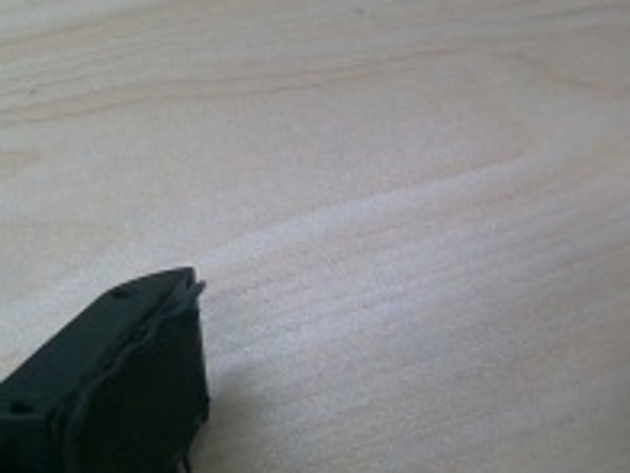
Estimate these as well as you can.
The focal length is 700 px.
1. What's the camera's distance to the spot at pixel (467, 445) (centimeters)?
I'd estimate 9.8cm.
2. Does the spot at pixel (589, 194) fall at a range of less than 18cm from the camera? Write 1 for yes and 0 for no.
1
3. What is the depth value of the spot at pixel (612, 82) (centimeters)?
About 13.1cm from the camera.
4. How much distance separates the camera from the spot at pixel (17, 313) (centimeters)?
11.9cm from the camera.
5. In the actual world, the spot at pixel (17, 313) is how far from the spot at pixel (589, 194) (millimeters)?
Best guess: 97mm.
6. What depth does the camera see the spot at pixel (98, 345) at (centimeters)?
Roughly 7.5cm from the viewpoint.
